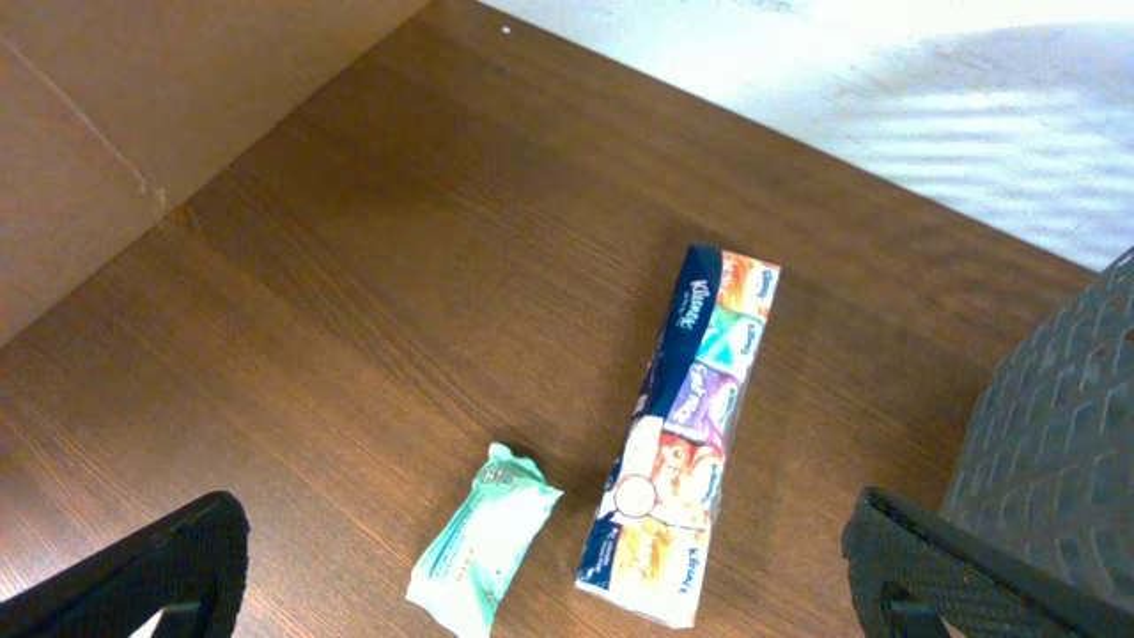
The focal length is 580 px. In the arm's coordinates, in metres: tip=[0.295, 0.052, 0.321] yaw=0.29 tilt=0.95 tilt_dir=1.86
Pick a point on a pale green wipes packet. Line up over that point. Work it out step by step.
Pale green wipes packet: pixel (466, 566)
Spot straight below the gripper: (569, 605)
Gap right in the picture ≈ -0.067 m
Gap up in the picture ≈ 0.021 m
Picture right, in the arm's axes = (cos(yaw), sin(yaw)) = (cos(0.29), sin(0.29)) = (0.958, 0.286)
Picture up, in the arm's axes = (-sin(yaw), cos(yaw)) = (-0.286, 0.958)
Move = gap right × picture right + gap up × picture up = -0.067 × (0.958, 0.286) + 0.021 × (-0.286, 0.958) = (-0.070, 0.001) m
New position = tip + move = (0.295, 0.052) + (-0.070, 0.001) = (0.225, 0.053) m
Length of the move = √((-0.070)² + 0.001²) = 0.070 m
Already lined up (within 0.02 m)? 0.070 ≥ 0.02, so no
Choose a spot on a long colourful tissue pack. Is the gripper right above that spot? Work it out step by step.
Long colourful tissue pack: pixel (651, 529)
Spot straight below the gripper: (569, 605)
Gap right in the picture ≈ 0.051 m
Gap up in the picture ≈ 0.040 m
Picture right, in the arm's axes = (cos(yaw), sin(yaw)) = (cos(0.29), sin(0.29)) = (0.958, 0.286)
Picture up, in the arm's axes = (-sin(yaw), cos(yaw)) = (-0.286, 0.958)
Move = gap right × picture right + gap up × picture up = 0.051 × (0.958, 0.286) + 0.040 × (-0.286, 0.958) = (0.037, 0.053) m
New position = tip + move = (0.295, 0.052) + (0.037, 0.053) = (0.332, 0.105) m
Length of the move = √(0.037² + 0.053²) = 0.065 m
Lined up (within 0.02 m)? 0.065 ≥ 0.02, so no
